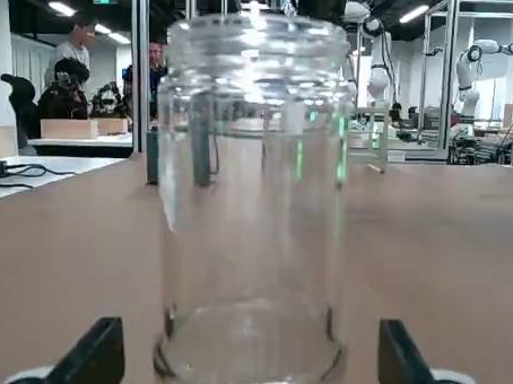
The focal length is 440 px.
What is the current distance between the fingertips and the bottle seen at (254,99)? Around 0.085 metres to the bottle seen at (254,99).
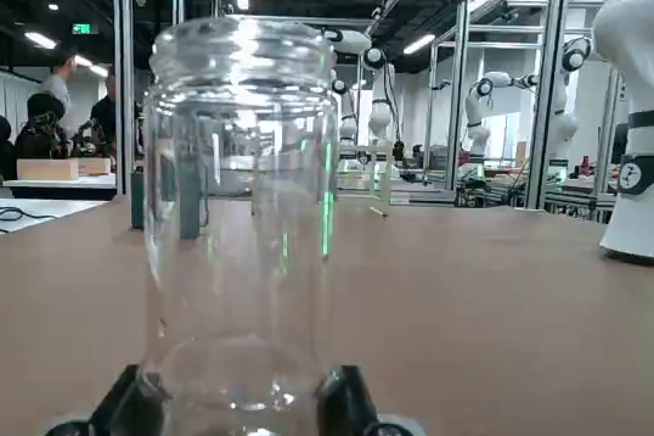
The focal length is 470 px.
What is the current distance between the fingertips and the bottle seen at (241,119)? Around 0.092 metres to the bottle seen at (241,119).
